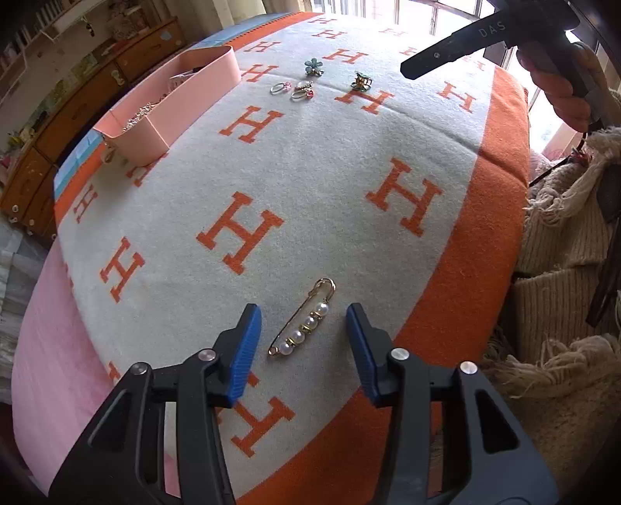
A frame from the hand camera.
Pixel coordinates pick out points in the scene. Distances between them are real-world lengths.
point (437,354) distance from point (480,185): 13.0 cm
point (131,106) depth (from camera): 22.3 cm
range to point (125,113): 22.2 cm
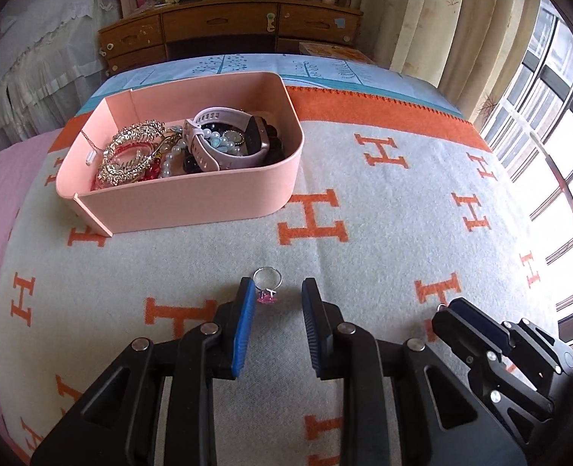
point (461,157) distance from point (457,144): 3.0 cm
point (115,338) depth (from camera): 10.5 cm
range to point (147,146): 16.6 cm
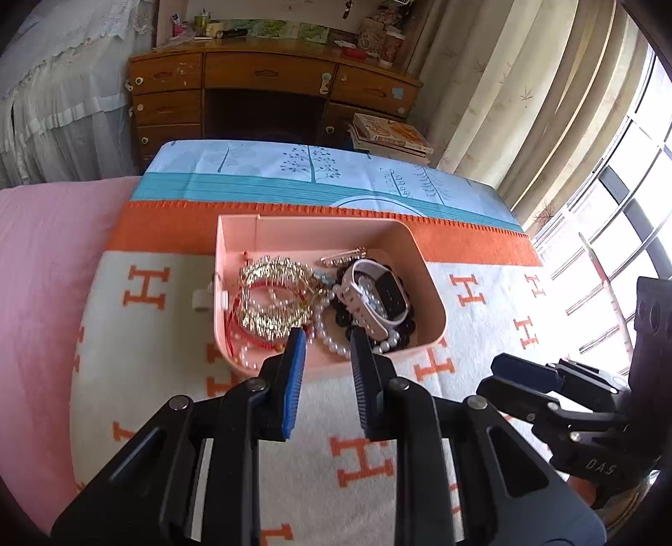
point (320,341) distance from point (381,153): 72.3 cm
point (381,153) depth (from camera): 76.3 cm
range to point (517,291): 31.7 cm
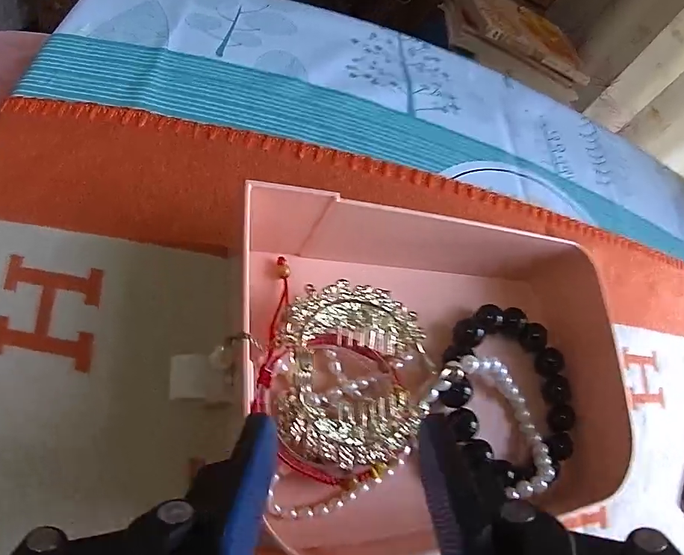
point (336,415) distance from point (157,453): 7.1 cm
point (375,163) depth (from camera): 25.2 cm
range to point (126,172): 19.8 cm
